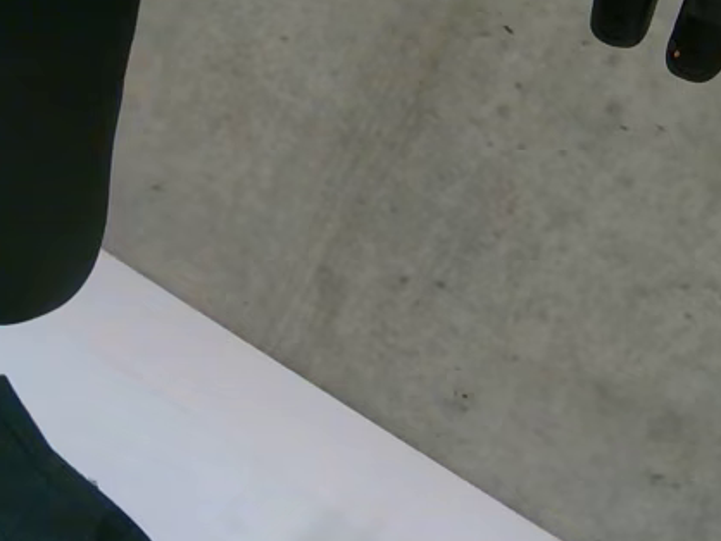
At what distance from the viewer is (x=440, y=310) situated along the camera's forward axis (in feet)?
2.30

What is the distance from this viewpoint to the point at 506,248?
0.67 meters

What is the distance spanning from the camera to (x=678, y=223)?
0.61 m

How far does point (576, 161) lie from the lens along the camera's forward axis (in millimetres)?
635

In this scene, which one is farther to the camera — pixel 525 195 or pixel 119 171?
pixel 119 171

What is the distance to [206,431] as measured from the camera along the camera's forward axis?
628 millimetres

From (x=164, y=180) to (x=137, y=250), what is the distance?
0.300 feet

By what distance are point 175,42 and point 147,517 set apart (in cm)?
50.0

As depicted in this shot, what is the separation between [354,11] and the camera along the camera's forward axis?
69.0cm

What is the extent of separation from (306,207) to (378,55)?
0.583ft

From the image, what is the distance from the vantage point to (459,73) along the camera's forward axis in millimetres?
662

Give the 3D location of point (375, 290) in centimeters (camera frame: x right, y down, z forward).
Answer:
(1.6, 2.0, 72.3)

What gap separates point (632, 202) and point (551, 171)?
0.08 meters

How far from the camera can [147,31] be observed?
0.77m

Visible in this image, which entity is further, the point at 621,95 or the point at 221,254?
the point at 221,254

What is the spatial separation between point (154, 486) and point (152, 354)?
0.16 metres

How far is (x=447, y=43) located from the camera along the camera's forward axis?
662 millimetres

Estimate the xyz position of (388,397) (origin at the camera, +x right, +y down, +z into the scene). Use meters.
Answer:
(0.031, 0.134, 0.734)

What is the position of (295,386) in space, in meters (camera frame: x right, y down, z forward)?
(-0.067, 0.122, 0.738)

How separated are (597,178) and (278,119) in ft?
1.11
